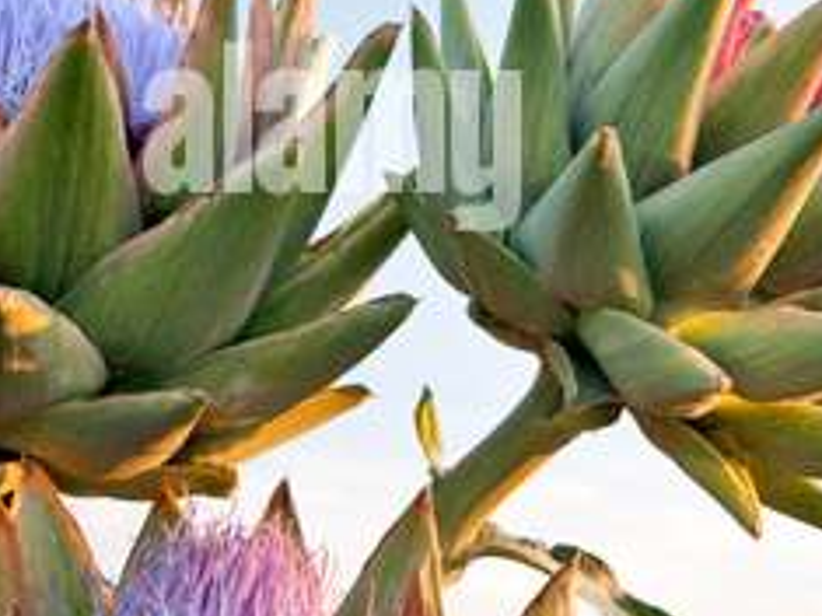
What's the camera's distance to the artichoke stem near 501,467? No need to be exact. 48 cm
What is the depth value of the point at 155,250? No need to be exact. 45 cm
how far away is the purple thistle bloom near 1,22 from the camera in this shot
No need to be exact. 51 cm
Along the viewing direction, how far away is the blooming artichoke near 708,232? No need to be exact. 47 cm
Could you estimate how far the point at 809,414 is from the camera? No need to be exact. 48 cm
does the point at 687,96 sit further than 80 cm away from the lens
True or false? false
How much distance separates the camera from the point at 708,201? No need to be exact. 47 cm
